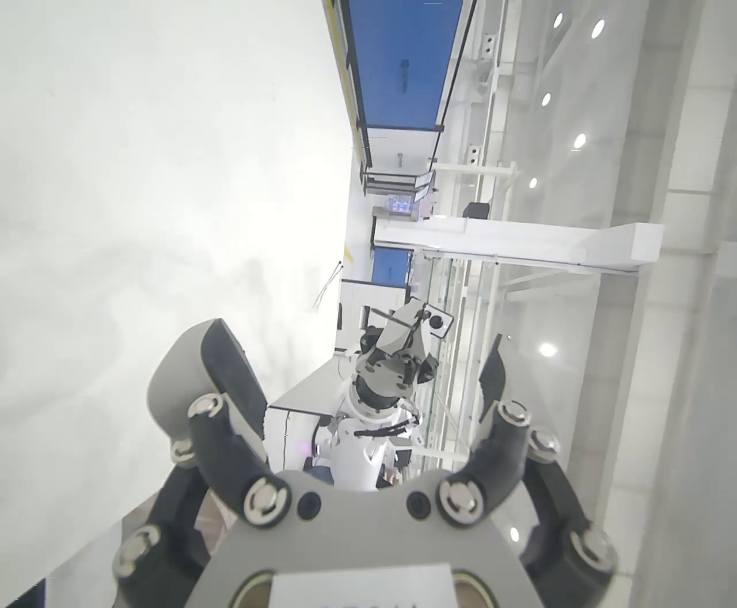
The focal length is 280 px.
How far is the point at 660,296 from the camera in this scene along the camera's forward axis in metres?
2.394

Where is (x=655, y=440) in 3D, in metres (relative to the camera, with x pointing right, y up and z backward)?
(2.846, -1.155, -2.429)

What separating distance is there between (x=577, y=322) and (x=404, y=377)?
12.750ft

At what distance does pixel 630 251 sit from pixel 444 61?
7.993 ft

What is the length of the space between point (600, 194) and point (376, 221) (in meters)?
2.848

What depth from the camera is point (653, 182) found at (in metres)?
2.636

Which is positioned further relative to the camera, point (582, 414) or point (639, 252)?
point (582, 414)

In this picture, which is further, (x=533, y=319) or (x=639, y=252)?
(x=533, y=319)

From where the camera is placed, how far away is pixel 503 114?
441.1 cm

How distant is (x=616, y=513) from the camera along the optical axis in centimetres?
250.8

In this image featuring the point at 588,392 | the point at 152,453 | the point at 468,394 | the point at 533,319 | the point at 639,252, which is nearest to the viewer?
the point at 152,453

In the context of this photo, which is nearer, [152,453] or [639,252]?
[152,453]

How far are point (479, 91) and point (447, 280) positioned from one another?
3299mm

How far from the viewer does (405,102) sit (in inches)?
87.79

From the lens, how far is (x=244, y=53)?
0.721ft

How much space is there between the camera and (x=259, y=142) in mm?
262

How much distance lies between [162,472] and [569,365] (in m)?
4.063

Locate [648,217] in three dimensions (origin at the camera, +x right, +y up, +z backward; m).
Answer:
(3.074, 1.134, -2.726)

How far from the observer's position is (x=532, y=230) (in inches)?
129.06

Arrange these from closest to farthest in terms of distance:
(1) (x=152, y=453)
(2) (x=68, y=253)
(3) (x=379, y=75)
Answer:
(2) (x=68, y=253) < (1) (x=152, y=453) < (3) (x=379, y=75)

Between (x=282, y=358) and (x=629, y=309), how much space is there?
12.467 ft

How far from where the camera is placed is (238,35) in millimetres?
208

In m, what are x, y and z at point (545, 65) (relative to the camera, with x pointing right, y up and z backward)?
(2.919, 4.125, -4.050)
